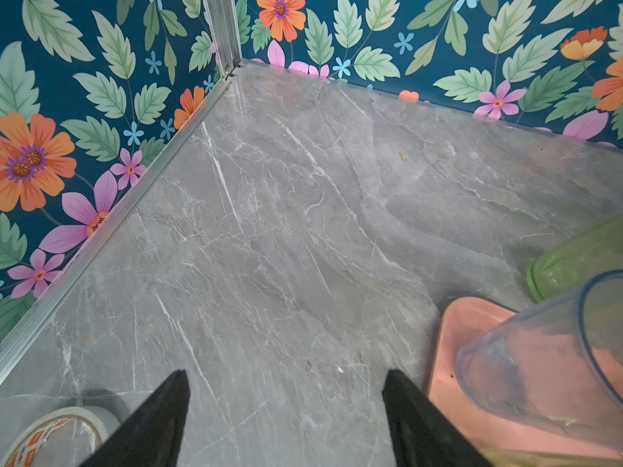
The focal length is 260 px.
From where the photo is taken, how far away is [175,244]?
302mm

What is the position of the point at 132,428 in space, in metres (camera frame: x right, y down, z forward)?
(-0.043, 0.044, 0.058)

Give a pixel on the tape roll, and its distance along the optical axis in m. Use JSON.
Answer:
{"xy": [46, 430], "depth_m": 0.202}

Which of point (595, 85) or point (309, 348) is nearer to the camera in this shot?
point (309, 348)

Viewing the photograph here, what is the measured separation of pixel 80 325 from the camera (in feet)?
0.83

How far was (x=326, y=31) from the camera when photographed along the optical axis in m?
0.44

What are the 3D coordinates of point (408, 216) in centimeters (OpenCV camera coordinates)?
(12.0, -2.0, 34.1)

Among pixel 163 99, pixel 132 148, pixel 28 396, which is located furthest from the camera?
pixel 163 99

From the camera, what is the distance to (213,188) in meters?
0.34

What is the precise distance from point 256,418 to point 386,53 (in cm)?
50.7

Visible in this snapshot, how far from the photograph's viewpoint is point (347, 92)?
1.481 feet

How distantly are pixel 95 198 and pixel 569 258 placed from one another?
55.2 cm

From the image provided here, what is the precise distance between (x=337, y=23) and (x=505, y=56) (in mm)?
247

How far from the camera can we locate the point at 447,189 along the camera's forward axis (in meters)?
0.36

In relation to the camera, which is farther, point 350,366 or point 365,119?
point 365,119

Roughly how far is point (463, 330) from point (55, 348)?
1.351ft

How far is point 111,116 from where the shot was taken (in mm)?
338

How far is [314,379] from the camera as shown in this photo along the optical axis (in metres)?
0.25
